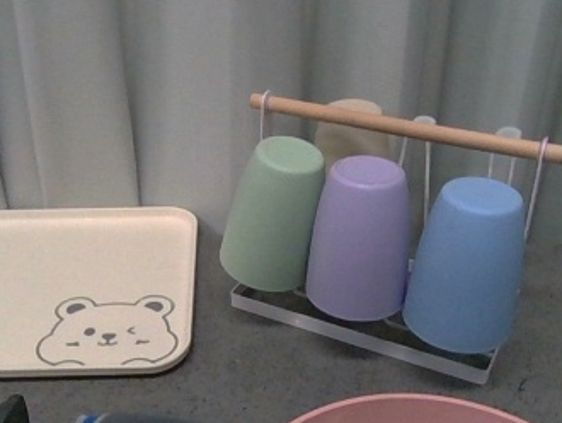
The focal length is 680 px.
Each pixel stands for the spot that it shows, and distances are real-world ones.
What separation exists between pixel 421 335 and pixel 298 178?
0.145 meters

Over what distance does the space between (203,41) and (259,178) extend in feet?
0.634

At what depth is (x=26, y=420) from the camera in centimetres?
9.7

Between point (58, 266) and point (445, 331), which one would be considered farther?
point (58, 266)

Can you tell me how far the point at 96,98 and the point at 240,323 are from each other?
10.51 inches

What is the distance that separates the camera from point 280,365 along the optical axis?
0.543 m

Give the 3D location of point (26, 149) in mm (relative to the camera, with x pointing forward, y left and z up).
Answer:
(708, 270, 66)

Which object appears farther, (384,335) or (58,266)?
(58,266)

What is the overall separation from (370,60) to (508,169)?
174 mm

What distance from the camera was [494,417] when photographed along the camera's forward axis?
14.13 inches

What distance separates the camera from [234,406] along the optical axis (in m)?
0.498

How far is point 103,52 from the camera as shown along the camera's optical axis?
2.121 feet

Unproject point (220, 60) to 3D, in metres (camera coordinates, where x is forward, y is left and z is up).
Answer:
(0.647, 0.058, 0.141)

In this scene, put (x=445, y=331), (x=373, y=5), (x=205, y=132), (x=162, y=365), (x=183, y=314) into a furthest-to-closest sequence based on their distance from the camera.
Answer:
(x=205, y=132) > (x=373, y=5) > (x=183, y=314) > (x=162, y=365) > (x=445, y=331)

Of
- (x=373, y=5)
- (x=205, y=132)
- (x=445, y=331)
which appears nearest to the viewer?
(x=445, y=331)

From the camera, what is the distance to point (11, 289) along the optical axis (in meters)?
0.621

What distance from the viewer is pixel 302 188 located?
1.659 ft

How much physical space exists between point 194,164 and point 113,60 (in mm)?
132

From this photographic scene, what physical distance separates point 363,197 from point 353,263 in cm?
5.1

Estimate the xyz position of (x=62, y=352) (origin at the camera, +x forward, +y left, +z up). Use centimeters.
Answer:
(54.4, 18.1, -11.6)

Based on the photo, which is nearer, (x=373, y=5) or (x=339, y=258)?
(x=339, y=258)

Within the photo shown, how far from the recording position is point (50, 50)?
0.633 meters

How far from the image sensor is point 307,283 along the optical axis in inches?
20.99
